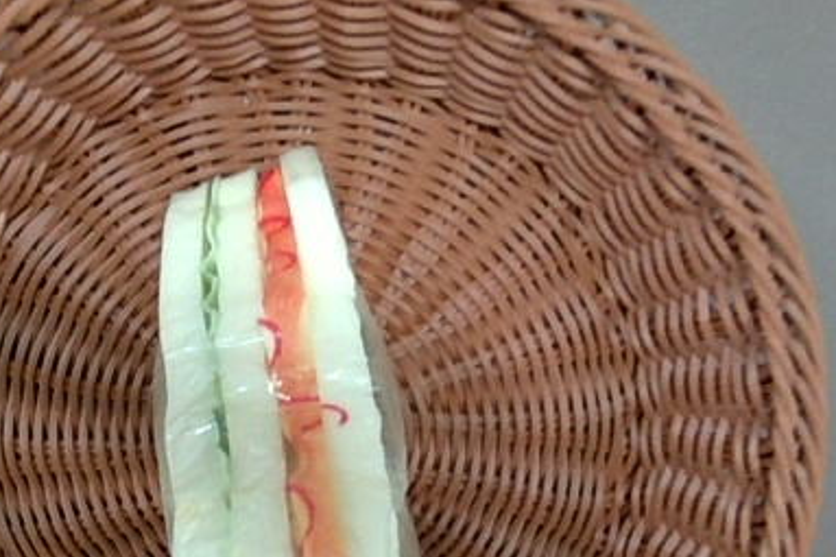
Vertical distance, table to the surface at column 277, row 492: 11.2 centimetres
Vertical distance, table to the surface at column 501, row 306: 1.8 centimetres
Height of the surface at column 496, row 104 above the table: 2.2 centimetres
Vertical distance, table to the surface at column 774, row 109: 0.0 centimetres
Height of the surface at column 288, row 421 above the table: 10.1 centimetres
